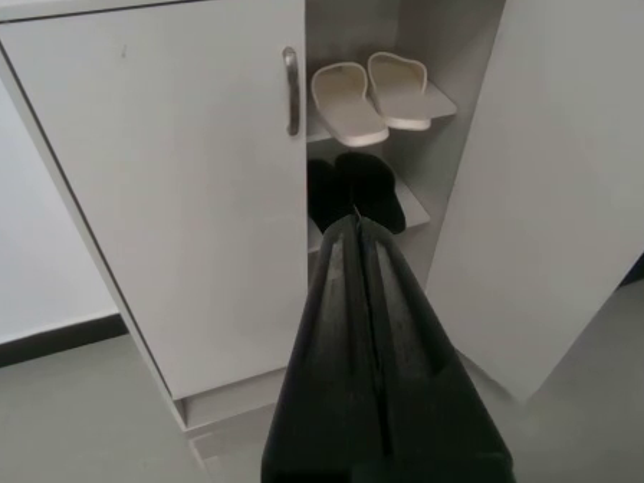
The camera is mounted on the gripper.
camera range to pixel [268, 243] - 613mm.
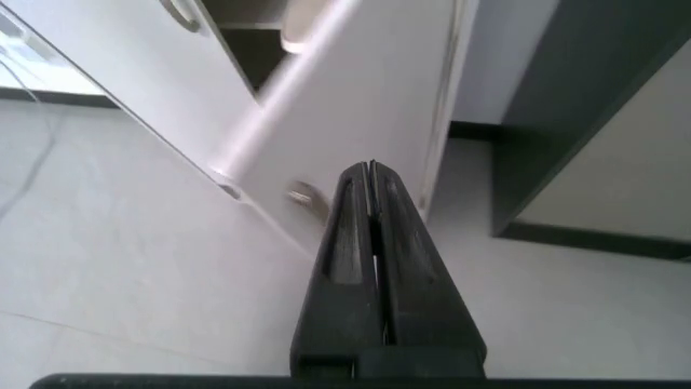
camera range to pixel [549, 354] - 790mm.
